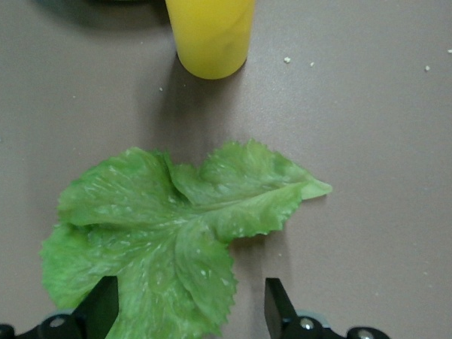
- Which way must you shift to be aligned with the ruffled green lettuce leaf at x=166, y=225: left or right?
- Left
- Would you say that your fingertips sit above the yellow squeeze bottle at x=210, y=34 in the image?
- No
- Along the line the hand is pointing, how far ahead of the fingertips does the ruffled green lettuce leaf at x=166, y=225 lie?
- About 0.005 meters
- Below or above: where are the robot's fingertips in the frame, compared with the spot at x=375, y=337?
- Above
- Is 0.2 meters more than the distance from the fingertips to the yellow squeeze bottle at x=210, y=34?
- Yes
